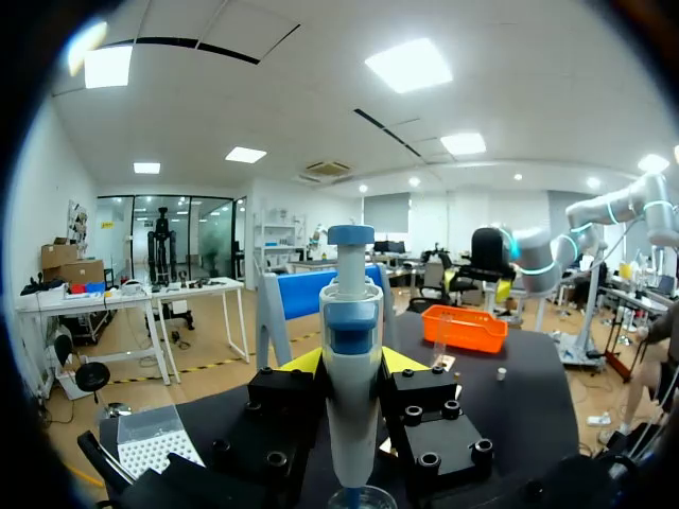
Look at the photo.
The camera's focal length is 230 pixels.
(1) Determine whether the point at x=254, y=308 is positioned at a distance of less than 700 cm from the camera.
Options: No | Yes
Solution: Yes
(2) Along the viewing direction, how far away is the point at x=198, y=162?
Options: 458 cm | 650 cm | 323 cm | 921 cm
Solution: 323 cm
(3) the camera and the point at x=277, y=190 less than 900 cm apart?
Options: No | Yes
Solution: Yes
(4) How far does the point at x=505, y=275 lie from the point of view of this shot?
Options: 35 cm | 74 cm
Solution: 35 cm
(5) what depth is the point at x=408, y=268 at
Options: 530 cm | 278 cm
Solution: 278 cm
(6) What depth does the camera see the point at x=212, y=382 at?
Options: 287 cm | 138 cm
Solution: 138 cm
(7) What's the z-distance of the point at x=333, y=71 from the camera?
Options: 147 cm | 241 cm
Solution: 147 cm
